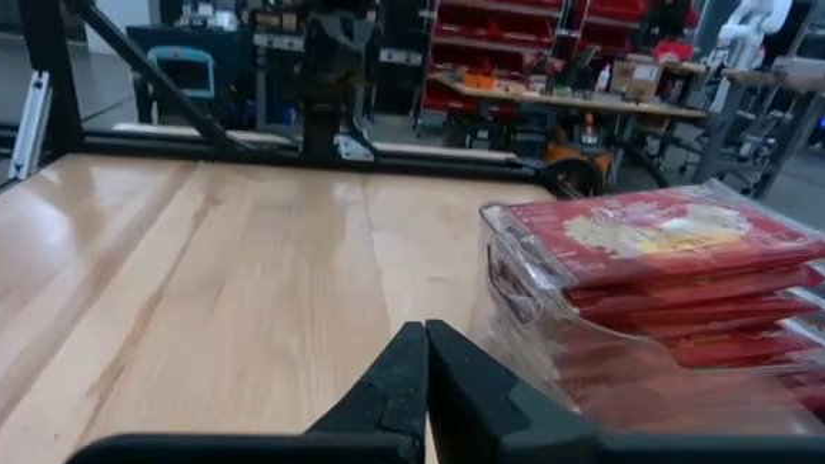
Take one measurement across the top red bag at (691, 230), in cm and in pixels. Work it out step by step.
Physical size ≈ 16.3 cm
Endpoints: (522, 246), (793, 221)
Size in the image = sqrt((793 - 522)^2 + (246 - 221)^2) = 272 px
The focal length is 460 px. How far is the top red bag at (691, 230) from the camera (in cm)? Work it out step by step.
Depth = focal length * physical size / size in the image = 460 * 16.3 / 272 = 27.6 cm
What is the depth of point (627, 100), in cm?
310.6
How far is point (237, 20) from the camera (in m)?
2.400
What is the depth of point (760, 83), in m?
2.865
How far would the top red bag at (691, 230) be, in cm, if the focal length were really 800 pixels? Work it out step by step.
Depth = focal length * physical size / size in the image = 800 * 16.3 / 272 = 47.9 cm
